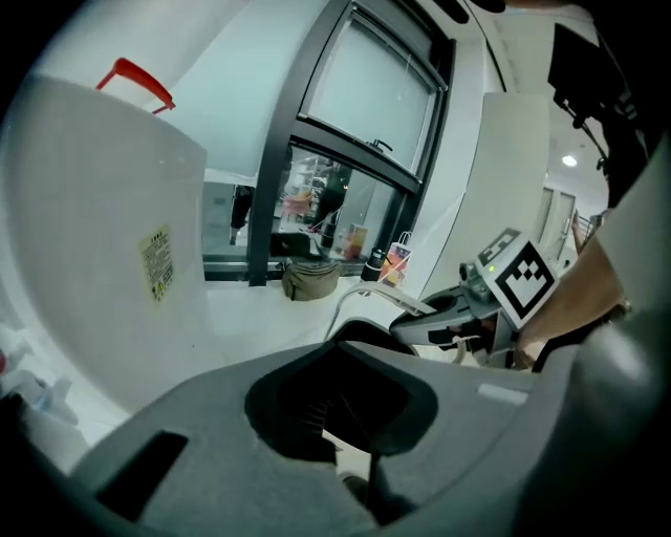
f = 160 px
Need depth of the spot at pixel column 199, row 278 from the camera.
23 cm.
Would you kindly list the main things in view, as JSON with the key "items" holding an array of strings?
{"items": ["dark-framed window", "white panel with a yellow label", "red handle-like object", "olive-coloured pouch", "dark cylindrical object", "colourful bag or packet", "grey device with black-and-white markers", "person's arm", "grey gripper parts"]}
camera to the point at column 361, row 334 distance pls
38 cm.
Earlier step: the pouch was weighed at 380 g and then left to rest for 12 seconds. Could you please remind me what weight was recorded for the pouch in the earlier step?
380 g
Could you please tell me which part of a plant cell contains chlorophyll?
The chloroplasts
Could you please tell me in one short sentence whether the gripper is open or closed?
I can't tell for certain from this view whether the gripper is open or closed.
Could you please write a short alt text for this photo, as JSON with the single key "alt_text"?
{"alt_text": "Fisheye view from a gripper in a white room, with a dark-framed window and a person's arm beside a device bearing black-and-white markers."}
